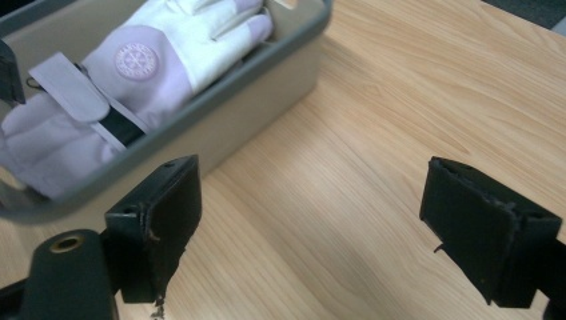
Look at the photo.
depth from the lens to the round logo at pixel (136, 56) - 8.6 inches
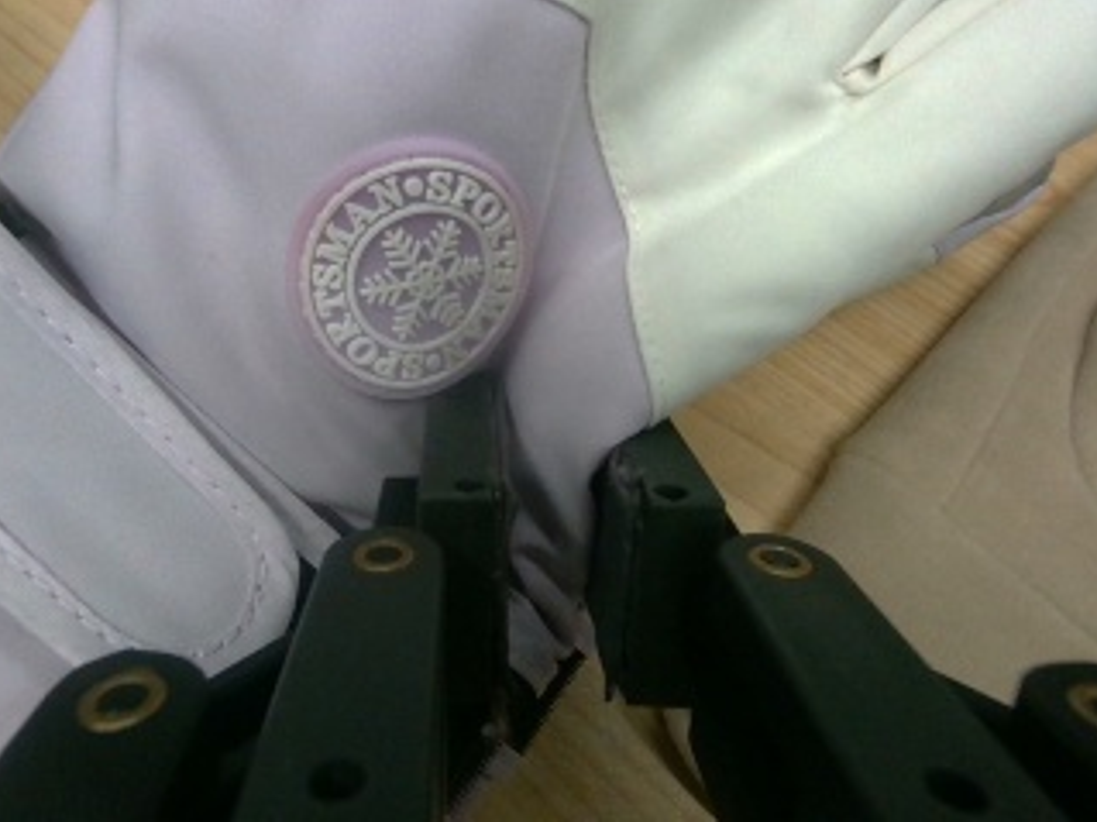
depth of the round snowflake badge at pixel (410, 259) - 3.3 inches
